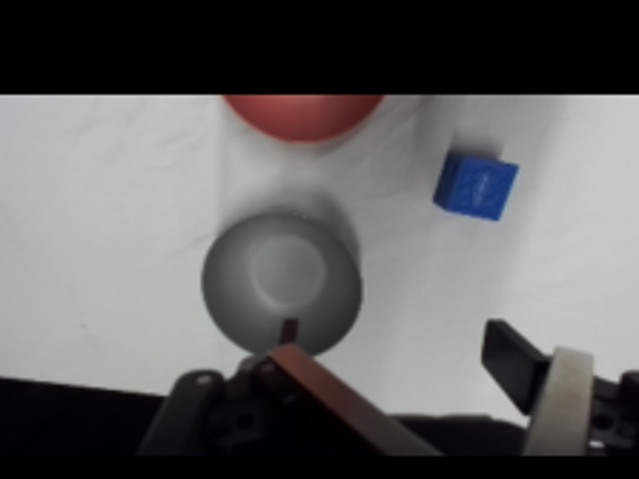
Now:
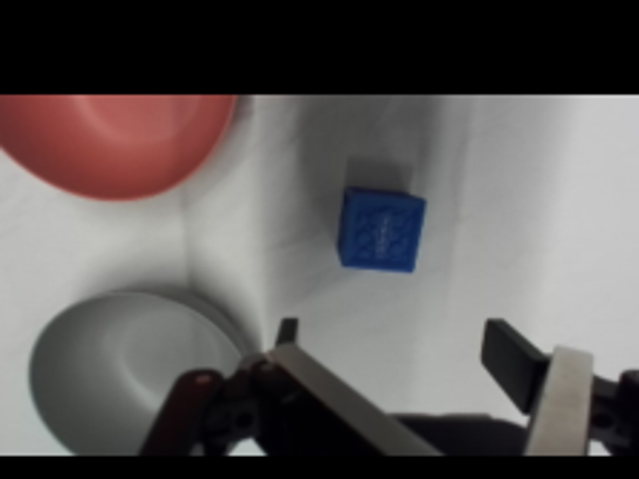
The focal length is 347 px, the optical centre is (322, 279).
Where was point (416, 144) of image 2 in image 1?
[510, 123]
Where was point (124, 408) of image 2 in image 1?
[250, 307]
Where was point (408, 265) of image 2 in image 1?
[495, 214]
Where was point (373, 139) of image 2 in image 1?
[477, 115]
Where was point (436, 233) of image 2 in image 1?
[513, 196]
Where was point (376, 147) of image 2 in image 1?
[478, 122]
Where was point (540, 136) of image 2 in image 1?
[609, 125]
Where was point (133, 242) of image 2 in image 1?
[277, 178]
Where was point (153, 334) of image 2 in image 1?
[279, 253]
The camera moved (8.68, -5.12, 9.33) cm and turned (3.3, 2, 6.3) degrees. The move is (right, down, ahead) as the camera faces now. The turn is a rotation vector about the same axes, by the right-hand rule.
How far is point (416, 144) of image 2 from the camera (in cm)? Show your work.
Same point in image 1: (510, 123)
Lens distortion: small
With the camera's turn undone = (510, 123) rotated by (-3.3, -2, -6.3) degrees = (474, 131)
Parallax in x = 474 − 416 = 58 px
Pixels from centre = 474 − 322 = 152 px
Depth = (focal length × move right − pixels from centre × move ahead) / parallax = (347 × 8.68 − 152 × 9.33) / 58 = (3011.96 − 1418.16) / 58 = 1593.8 / 58 = 27.5 cm
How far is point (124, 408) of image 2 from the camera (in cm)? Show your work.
Same point in image 1: (250, 307)
Lens distortion: small
With the camera's turn undone = (250, 307) rotated by (-3.3, -2, -6.3) degrees = (241, 336)
Parallax in x = 241 − 124 = 117 px
Pixels from centre = 241 − 322 = -81 px
Depth = (focal length × move right − pixels from centre × move ahead) / parallax = (347 × 8.68 − (-81) × 9.33) / 117 = (3011.96 − (-755.73)) / 117 = 3767.69 / 117 = 32.2 cm
